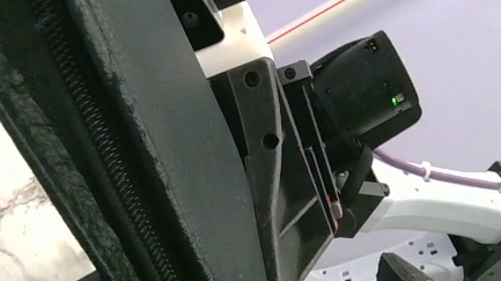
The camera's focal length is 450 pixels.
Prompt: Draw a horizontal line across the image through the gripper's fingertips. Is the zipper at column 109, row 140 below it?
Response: No.

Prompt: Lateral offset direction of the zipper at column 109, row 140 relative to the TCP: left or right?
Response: Left, I think.

